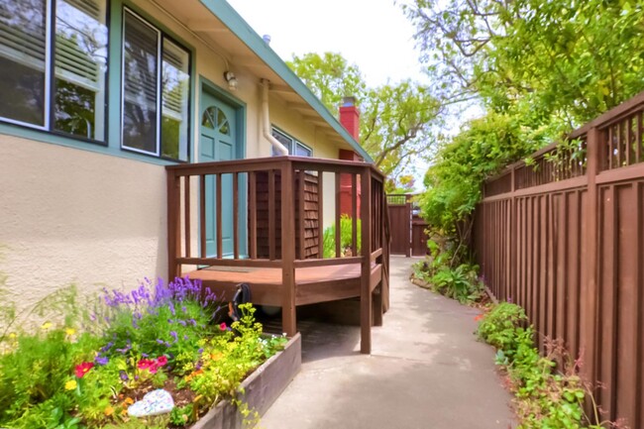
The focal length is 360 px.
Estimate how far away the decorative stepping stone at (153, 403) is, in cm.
184.9
